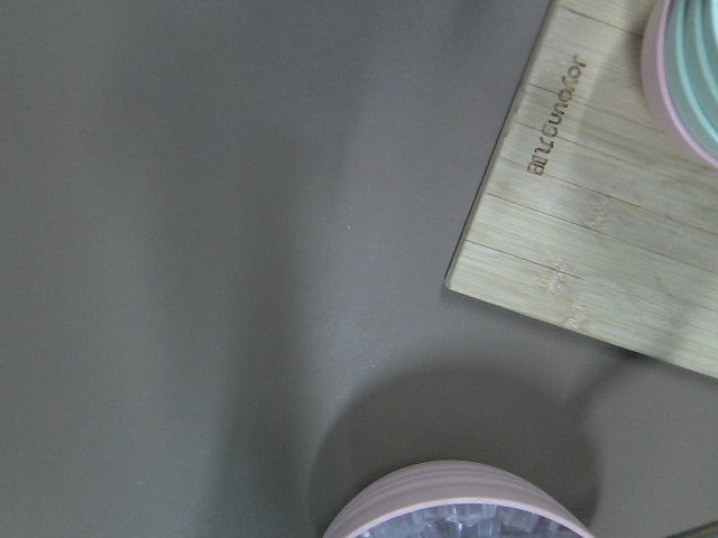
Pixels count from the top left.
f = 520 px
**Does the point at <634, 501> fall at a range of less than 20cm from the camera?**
No

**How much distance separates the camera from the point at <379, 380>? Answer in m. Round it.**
Somewhere near 0.36m.

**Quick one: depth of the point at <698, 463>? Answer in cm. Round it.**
It's about 37cm away.

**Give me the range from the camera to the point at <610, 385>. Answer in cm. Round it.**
36cm.

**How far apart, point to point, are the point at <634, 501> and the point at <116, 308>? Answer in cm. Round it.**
Roughly 39cm in a straight line.

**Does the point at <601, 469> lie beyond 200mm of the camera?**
Yes

